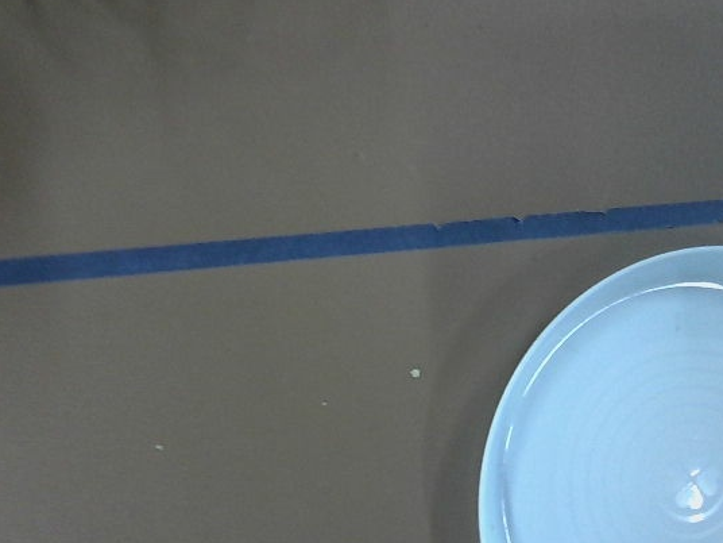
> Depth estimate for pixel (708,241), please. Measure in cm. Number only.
23.8
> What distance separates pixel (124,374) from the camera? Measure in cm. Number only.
21.8
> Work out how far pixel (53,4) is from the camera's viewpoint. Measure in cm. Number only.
21.9
